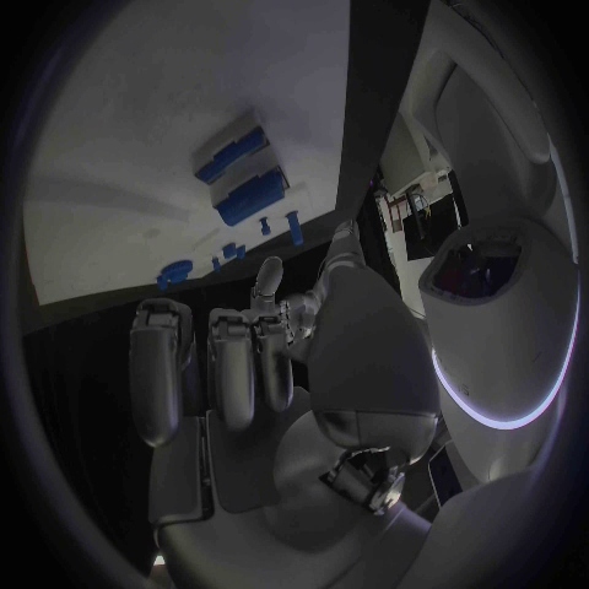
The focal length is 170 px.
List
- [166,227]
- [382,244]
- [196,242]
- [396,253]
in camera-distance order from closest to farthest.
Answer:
[166,227] → [196,242] → [382,244] → [396,253]

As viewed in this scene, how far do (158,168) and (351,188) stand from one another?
0.919ft

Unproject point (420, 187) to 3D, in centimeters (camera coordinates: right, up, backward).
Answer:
(97.8, 65.0, -91.8)

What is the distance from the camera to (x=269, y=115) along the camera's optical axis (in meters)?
0.088

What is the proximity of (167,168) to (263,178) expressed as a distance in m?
0.076

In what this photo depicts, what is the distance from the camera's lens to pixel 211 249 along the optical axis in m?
0.271

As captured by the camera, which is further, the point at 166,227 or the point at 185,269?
the point at 185,269

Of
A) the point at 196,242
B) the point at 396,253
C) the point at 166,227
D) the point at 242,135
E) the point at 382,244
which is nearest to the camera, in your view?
the point at 242,135

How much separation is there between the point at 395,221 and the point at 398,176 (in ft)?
4.938

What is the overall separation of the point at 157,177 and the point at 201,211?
7.1 cm

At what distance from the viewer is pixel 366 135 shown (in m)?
0.134

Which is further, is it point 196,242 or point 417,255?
point 417,255

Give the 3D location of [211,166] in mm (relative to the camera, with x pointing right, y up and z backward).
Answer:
(-55, 72, -95)

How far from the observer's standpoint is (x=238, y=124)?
85 mm

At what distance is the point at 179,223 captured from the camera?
15.1 centimetres

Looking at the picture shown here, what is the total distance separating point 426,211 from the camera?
0.945 metres

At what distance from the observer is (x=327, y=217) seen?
1.257ft

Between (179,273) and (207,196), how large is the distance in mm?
172

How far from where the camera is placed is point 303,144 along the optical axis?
127 mm

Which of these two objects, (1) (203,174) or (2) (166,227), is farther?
(2) (166,227)

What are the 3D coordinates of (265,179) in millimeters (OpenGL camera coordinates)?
(-20, 76, -123)

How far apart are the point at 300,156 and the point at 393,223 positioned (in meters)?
2.741

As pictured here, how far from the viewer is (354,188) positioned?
0.263 m
